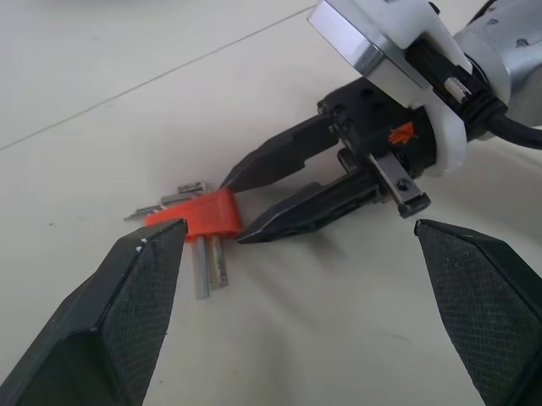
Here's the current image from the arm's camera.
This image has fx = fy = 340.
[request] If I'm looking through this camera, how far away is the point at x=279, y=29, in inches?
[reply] 12.8 in.
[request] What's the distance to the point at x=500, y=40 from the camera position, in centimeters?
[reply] 14.4 cm.
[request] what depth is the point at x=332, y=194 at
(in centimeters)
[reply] 16.0 cm.
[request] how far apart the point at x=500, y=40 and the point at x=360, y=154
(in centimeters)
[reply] 7.8 cm.
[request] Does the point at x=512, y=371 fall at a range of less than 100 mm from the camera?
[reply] Yes.
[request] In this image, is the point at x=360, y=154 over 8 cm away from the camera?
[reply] Yes.
